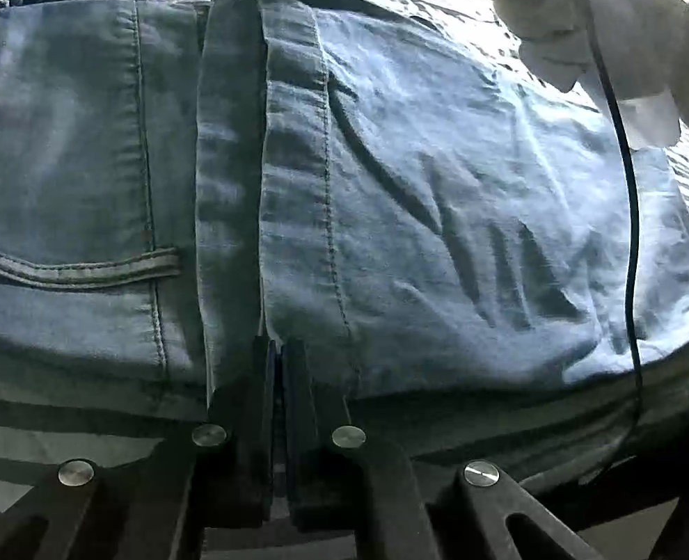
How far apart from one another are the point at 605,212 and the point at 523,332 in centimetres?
13.9

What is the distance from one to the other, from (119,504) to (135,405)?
0.083 meters

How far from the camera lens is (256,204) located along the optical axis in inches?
6.37

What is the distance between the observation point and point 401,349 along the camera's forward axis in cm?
15.3

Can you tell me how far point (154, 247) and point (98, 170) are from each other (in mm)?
43

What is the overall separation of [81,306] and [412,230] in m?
0.131

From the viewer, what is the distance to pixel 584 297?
213mm

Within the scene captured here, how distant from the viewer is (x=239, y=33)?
189mm

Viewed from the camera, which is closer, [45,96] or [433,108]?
[45,96]

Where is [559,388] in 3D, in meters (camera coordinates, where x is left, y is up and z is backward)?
(-0.110, -0.057, -0.194)

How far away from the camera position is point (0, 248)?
11.9 centimetres

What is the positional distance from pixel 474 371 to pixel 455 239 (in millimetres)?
58

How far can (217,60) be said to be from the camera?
182 mm

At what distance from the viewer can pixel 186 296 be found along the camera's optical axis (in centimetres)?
14.6

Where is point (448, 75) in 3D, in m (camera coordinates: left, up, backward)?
(-0.068, 0.122, -0.237)

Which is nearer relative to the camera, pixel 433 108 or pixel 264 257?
pixel 264 257

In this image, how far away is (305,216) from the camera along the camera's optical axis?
0.156 metres

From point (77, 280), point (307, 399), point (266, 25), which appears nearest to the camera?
point (307, 399)

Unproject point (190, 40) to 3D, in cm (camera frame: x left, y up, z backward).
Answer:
(7.6, 12.2, -18.4)

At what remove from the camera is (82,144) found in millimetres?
149

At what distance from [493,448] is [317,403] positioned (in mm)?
122

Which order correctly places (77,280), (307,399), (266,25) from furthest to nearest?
(266,25) > (77,280) > (307,399)
